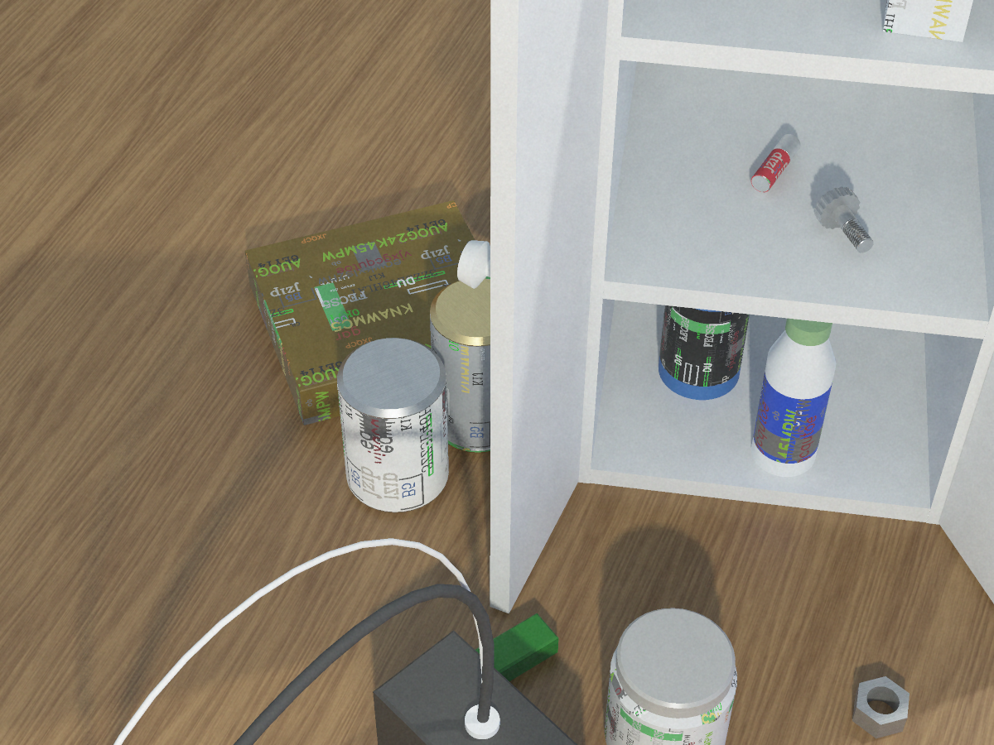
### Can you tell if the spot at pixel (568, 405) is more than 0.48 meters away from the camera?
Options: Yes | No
Yes

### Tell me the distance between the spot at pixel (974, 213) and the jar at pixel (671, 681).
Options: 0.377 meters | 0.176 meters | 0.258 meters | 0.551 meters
0.377 meters

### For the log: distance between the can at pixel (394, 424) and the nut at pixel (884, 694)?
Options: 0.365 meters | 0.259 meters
0.365 meters

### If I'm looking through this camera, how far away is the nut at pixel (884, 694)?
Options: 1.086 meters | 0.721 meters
1.086 meters

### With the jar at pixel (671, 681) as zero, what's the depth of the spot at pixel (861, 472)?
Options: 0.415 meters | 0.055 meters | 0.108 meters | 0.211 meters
0.211 meters

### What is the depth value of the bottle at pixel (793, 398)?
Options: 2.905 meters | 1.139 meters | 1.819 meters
1.139 meters

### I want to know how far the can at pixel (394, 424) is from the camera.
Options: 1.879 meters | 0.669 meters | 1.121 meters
1.121 meters

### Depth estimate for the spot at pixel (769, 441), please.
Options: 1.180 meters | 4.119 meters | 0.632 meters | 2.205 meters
1.180 meters

